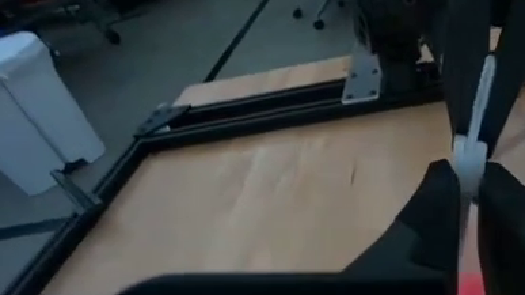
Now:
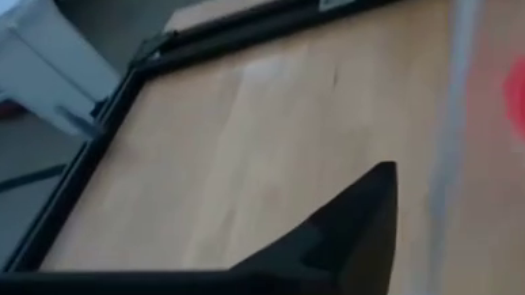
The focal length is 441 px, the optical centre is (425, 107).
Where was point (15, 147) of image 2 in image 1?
out of view
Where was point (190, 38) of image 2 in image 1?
[202, 115]
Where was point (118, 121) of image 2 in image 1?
[113, 193]
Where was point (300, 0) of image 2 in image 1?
[320, 91]
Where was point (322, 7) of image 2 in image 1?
[344, 101]
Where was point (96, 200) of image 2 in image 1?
[73, 281]
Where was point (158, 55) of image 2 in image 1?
[167, 128]
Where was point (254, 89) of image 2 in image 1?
[265, 176]
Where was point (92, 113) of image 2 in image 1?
[59, 174]
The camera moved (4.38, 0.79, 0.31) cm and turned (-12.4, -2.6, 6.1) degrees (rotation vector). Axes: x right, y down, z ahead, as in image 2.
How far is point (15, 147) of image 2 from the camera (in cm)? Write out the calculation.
Match in image 1: out of view, so can't triangulate
Estimated depth: about 216.3 cm
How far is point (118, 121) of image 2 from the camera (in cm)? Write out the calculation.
Match in image 1: (113, 193)
Lens distortion: too large to triangulate
Estimated depth: about 54.6 cm
